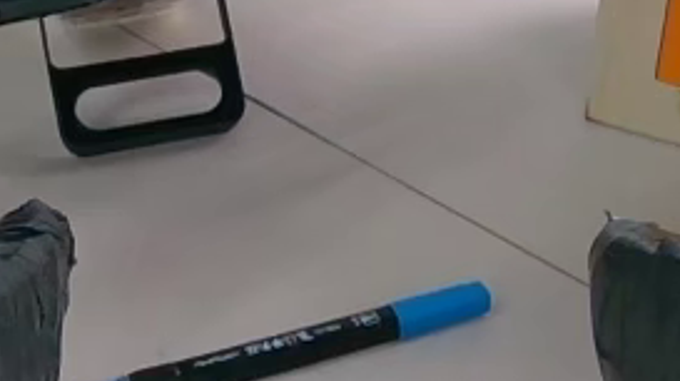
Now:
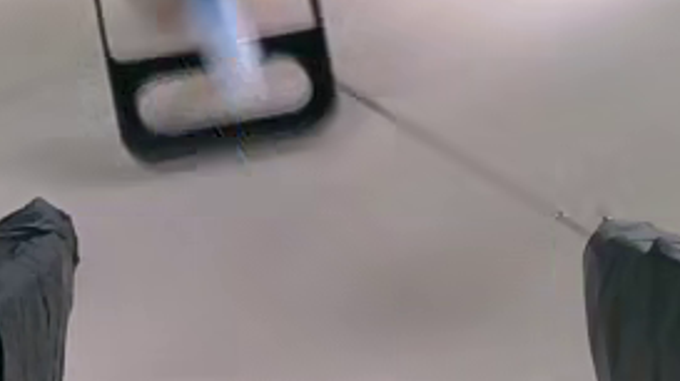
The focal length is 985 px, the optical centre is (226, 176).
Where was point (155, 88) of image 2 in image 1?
[89, 90]
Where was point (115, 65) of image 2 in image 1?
[55, 70]
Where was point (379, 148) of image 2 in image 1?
[281, 145]
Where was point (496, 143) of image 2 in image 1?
[378, 139]
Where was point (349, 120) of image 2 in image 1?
[254, 122]
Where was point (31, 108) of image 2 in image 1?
out of view
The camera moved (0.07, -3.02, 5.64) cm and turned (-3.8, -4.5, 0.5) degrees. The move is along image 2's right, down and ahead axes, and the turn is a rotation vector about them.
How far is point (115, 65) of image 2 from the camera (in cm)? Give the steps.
Same point in image 1: (55, 70)
Lens distortion: small
Without the rotation = (55, 70) rotated by (3.8, 4.5, -0.5) degrees = (131, 6)
Parallax in y = 6 - 65 = -59 px
Pixels from centre = 6 - 176 = -170 px
Depth = (focal length * move down - pixels from centre * move ahead) / parallax = (985 * (-3.02) - (-170) * 5.64) / (-59) = (-2974.7 - (-958.8)) / (-59) = -2015.9 / (-59) = 34.2 cm
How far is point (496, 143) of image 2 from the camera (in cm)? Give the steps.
Same point in image 1: (378, 139)
Lens distortion: small
Without the rotation = (378, 139) rotated by (3.8, 4.5, -0.5) degrees = (459, 71)
Parallax in y = 71 - 143 = -72 px
Pixels from centre = 71 - 176 = -105 px
Depth = (focal length * move down - pixels from centre * move ahead) / parallax = (985 * (-3.02) - (-105) * 5.64) / (-72) = (-2974.7 - (-592.2)) / (-72) = -2382.5 / (-72) = 33.1 cm
